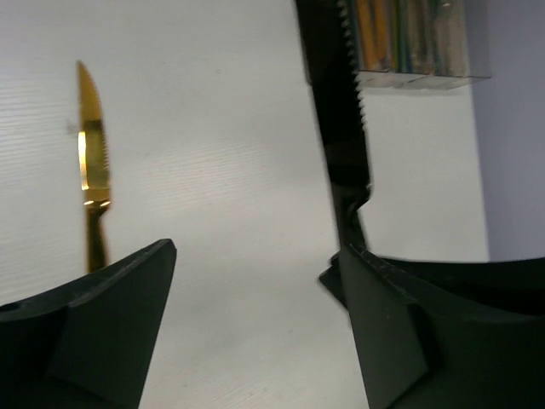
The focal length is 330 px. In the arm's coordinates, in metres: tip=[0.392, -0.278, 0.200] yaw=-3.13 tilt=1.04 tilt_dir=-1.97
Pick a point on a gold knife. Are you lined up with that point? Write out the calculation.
Gold knife: pixel (94, 165)
Where the gripper would land, going straight down: (152, 234)
Offset right in the picture ≈ -0.047 m
Offset up in the picture ≈ 0.056 m
Picture right, in the arm's axes = (cos(yaw), sin(yaw)) = (cos(-3.13), sin(-3.13)) = (-1.000, -0.012)
Picture up, in the arm's axes = (-sin(yaw), cos(yaw)) = (0.012, -1.000)
Move = offset right × picture right + offset up × picture up = -0.047 × (-1.000, -0.012) + 0.056 × (0.012, -1.000) = (0.048, -0.055) m
Target = tip + move = (0.392, -0.278) + (0.048, -0.055) = (0.440, -0.333) m
Distance to move = √(0.048² + (-0.055)²) = 0.073 m
Lined up (within 0.02 m)? 0.073 ≥ 0.02, so no
